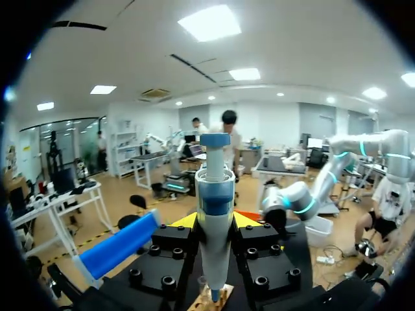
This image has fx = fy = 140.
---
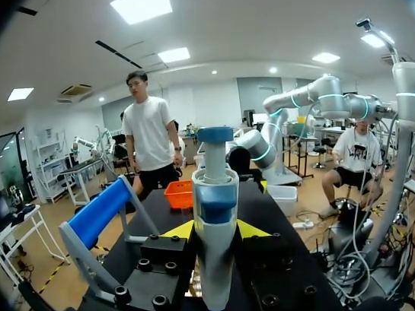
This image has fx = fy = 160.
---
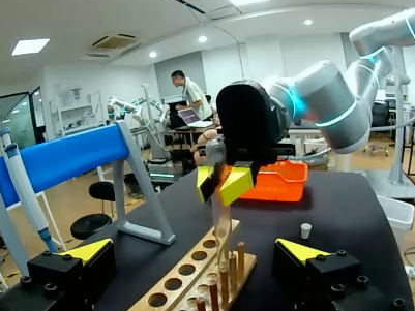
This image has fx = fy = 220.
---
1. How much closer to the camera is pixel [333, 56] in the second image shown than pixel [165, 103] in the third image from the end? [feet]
7.5
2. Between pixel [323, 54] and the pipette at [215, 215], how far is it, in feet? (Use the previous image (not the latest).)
14.6
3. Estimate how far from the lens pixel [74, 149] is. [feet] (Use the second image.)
7.0
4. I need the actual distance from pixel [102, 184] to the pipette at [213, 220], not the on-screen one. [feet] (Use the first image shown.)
14.9
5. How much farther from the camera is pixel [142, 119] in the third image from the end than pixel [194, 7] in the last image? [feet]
5.3
